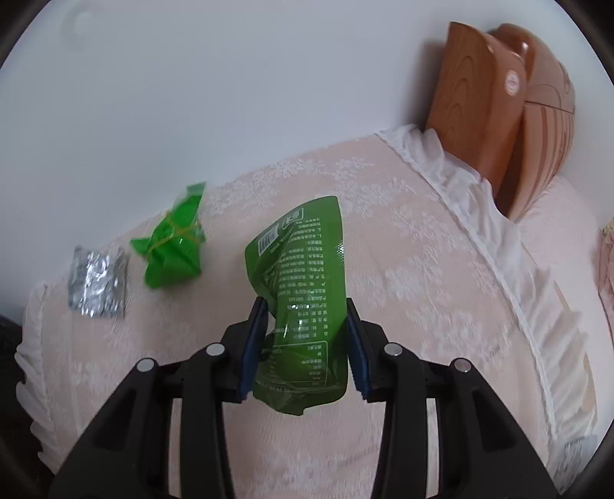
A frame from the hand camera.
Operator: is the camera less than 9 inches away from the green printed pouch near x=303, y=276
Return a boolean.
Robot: True
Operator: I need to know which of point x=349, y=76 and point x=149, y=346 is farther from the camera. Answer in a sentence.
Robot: Between point x=349, y=76 and point x=149, y=346, the more distant from the lens is point x=349, y=76.
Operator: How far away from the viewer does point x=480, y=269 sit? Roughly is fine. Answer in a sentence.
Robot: From where the picture was taken, point x=480, y=269 is about 7 inches away.
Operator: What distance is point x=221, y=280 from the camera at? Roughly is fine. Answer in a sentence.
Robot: Along the camera's viewing axis, point x=221, y=280 is 7 inches out.
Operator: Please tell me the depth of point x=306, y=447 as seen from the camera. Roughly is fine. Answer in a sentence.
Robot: The camera sees point x=306, y=447 at a depth of 5 inches.
